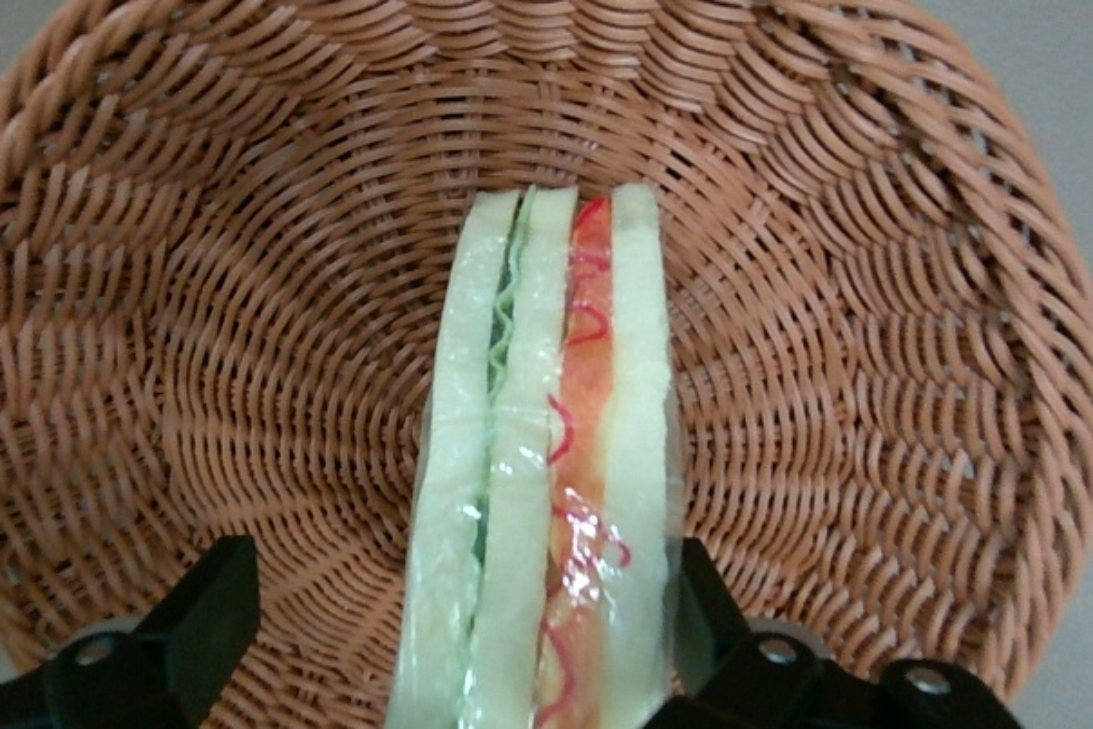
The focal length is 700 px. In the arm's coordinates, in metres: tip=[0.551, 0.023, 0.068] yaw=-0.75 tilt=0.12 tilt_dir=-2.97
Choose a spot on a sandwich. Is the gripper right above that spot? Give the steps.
Sandwich: at (551, 422)
Spot straight below the gripper: (466, 548)
Offset right in the image ≈ 0.020 m
Offset up in the image ≈ 0.036 m
Image right, in the arm's axes = (cos(yaw), sin(yaw)) = (cos(-0.75), sin(-0.75)) = (0.732, -0.682)
Image up, in the arm's axes = (-sin(yaw), cos(yaw)) = (0.682, 0.732)
Move = offset right × image right + offset up × image up = 0.020 × (0.732, -0.682) + 0.036 × (0.682, 0.732) = (0.039, 0.013) m
Target = tip + move = (0.551, 0.023) + (0.039, 0.013) = (0.590, 0.036) m
Distance to move = √(0.039² + 0.013²) = 0.041 m
Lined up (within 0.02 m)? 0.041 ≥ 0.02, so no
